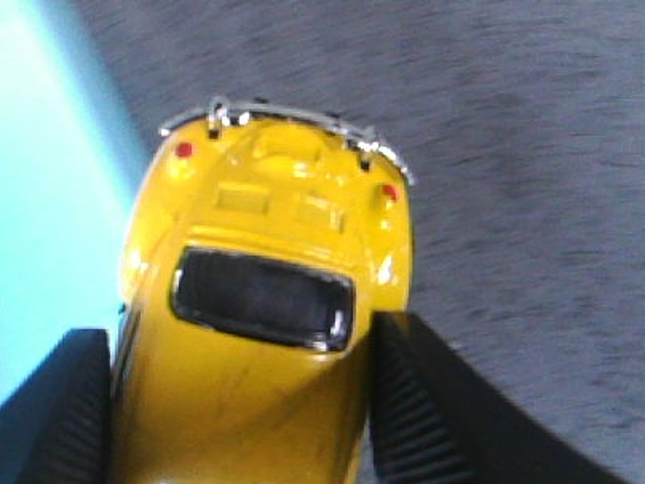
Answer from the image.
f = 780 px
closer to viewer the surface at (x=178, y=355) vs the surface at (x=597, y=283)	the surface at (x=178, y=355)
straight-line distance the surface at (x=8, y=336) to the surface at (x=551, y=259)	23 centimetres
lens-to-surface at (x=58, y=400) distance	9 centimetres
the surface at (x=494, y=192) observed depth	33 centimetres
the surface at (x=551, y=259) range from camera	33 centimetres
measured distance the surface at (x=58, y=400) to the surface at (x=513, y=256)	26 centimetres
